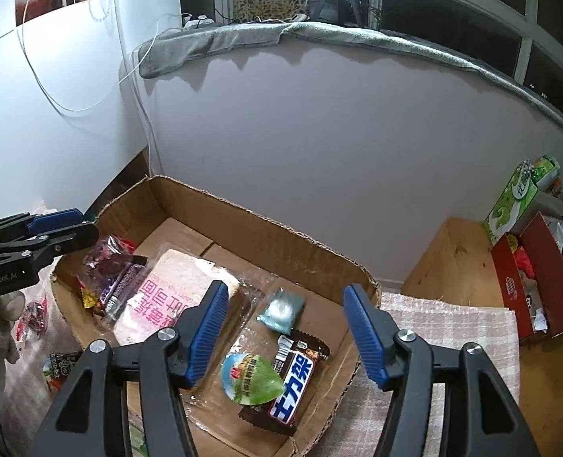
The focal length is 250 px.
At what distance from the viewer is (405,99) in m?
0.422

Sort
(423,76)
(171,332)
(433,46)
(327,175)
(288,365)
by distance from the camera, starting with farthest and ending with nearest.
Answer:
(433,46), (327,175), (423,76), (288,365), (171,332)

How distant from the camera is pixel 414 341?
0.223 feet

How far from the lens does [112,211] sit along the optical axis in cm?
21.4

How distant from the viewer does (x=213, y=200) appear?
21.5 centimetres

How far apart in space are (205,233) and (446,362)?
240 mm

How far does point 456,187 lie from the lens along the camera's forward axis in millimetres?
536

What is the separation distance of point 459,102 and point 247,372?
603 millimetres

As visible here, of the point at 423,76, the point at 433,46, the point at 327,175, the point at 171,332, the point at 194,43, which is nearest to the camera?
the point at 171,332

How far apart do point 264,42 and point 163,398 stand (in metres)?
0.557

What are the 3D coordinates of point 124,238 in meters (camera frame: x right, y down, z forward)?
(-0.177, 0.012, 0.236)

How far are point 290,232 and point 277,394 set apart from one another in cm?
11.9

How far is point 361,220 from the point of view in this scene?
709 millimetres

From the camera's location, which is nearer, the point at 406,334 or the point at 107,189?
the point at 406,334

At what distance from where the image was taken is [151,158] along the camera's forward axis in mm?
719

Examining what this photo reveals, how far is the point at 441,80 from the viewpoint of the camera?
1.187 ft

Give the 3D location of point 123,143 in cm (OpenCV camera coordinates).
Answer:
(-46.1, -24.5, 57.4)

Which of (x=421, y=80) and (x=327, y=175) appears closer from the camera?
(x=421, y=80)

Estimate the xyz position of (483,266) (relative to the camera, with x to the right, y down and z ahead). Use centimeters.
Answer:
(54.5, 10.6, 49.3)

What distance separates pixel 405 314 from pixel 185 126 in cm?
66.6

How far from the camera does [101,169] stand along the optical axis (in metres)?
0.517

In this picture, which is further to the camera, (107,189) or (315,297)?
(107,189)

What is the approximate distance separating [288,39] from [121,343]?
0.552 m
